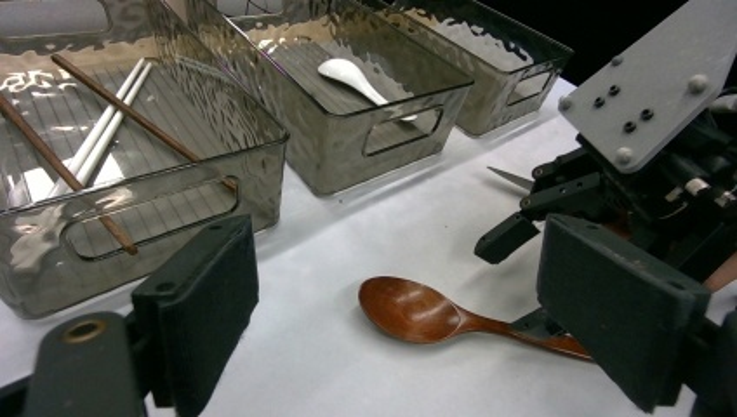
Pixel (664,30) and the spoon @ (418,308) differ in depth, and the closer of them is pixel (664,30).
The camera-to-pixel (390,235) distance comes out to 285 mm.
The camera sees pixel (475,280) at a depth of 272 mm.
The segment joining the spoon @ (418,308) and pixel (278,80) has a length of 188 mm.
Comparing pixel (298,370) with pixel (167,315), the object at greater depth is pixel (298,370).
